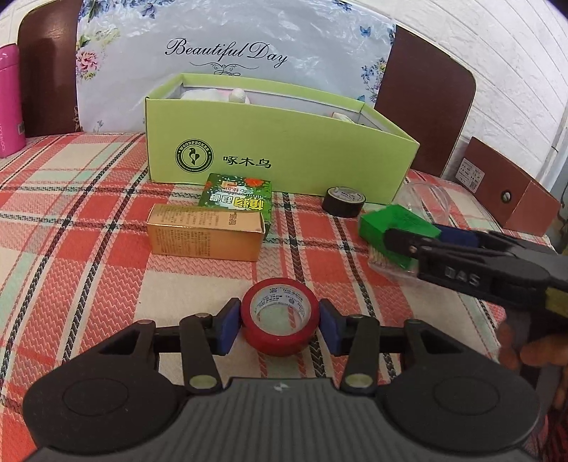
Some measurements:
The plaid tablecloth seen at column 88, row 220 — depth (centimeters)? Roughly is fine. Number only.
19
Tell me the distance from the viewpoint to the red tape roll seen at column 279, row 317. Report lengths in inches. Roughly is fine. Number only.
6
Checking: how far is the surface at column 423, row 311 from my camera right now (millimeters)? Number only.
195
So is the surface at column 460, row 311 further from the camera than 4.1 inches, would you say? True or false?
True
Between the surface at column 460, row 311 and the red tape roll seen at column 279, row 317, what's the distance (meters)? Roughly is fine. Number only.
0.18
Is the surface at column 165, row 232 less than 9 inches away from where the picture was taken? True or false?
True
